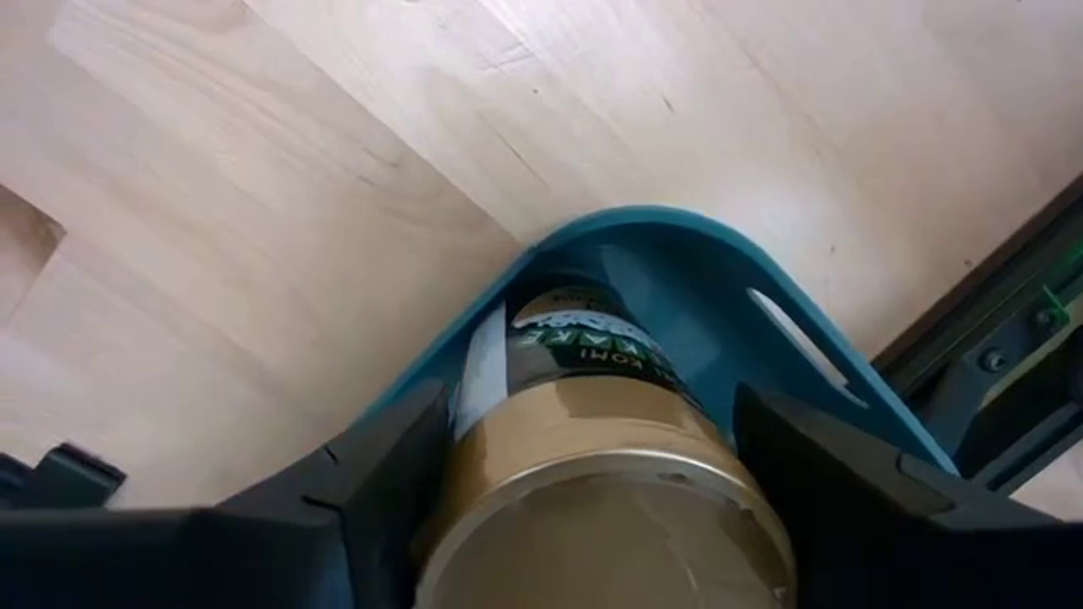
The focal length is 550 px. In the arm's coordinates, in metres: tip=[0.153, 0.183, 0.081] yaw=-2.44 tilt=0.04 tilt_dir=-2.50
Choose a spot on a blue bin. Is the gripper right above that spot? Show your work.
Blue bin: at (677, 279)
Going straight down, the gripper lands at: (599, 400)
Error right in the picture ~ 0.040 m
Error up in the picture ~ -0.004 m
Picture right, in the arm's axes = (cos(yaw), sin(yaw)) = (cos(-2.44), sin(-2.44)) = (-0.764, -0.645)
Picture up, in the arm's axes = (-sin(yaw), cos(yaw)) = (0.645, -0.764)
Move = error right * picture right + error up * picture up = 0.040 * (-0.764, -0.645) + (-0.004) * (0.645, -0.764) = (-0.033, -0.023) m
Goal = tip + move = (0.153, 0.183) + (-0.033, -0.023) = (0.120, 0.160) m
Length of the move = sqrt((-0.033)**2 + (-0.023)**2) = 0.040 m
Lined up (within 0.02 m)? 0.040 >= 0.02, so no
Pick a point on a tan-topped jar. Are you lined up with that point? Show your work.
Tan-topped jar: at (601, 493)
Going straight down, the gripper lands at: (599, 400)
Error right in the picture ~ -0.004 m
Error up in the picture ~ 0.007 m, after correcting for the viewing angle (in raw pixels, the point is below the landing spot)
Picture right, in the arm's axes = (cos(yaw), sin(yaw)) = (cos(-2.44), sin(-2.44)) = (-0.764, -0.645)
Picture up, in the arm's axes = (-sin(yaw), cos(yaw)) = (0.645, -0.764)
Move = error right * picture right + error up * picture up = -0.004 * (-0.764, -0.645) + 0.007 * (0.645, -0.764) = (0.008, -0.003) m
Goal = tip + move = (0.153, 0.183) + (0.008, -0.003) = (0.161, 0.180) m
Length of the move = sqrt(0.008**2 + (-0.003)**2) = 0.009 m
Lined up (within 0.02 m)? 0.009 < 0.02, so yes
